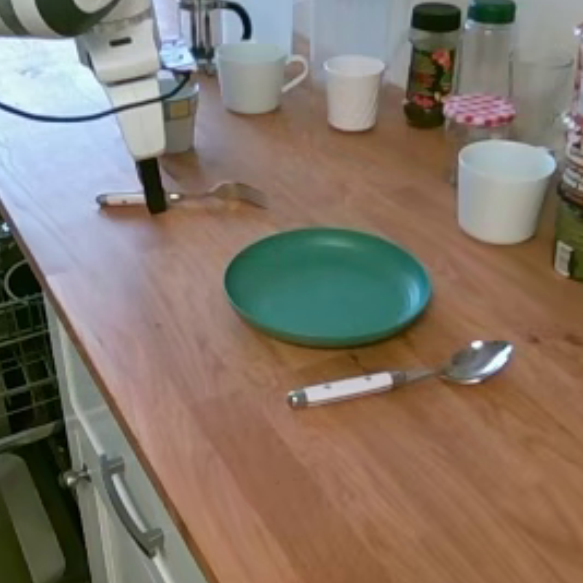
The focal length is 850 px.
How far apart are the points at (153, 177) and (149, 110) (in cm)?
10.6
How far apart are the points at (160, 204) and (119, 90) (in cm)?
15.9
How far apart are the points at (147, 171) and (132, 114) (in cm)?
9.6
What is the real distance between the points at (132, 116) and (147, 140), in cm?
2.8
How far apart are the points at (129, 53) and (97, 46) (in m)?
0.036
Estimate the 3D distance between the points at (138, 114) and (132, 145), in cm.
3.1
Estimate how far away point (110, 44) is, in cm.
82.0
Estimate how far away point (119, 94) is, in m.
0.812
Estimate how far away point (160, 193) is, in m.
0.927
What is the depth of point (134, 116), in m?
0.819
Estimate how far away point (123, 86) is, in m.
0.815
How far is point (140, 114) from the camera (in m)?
0.820
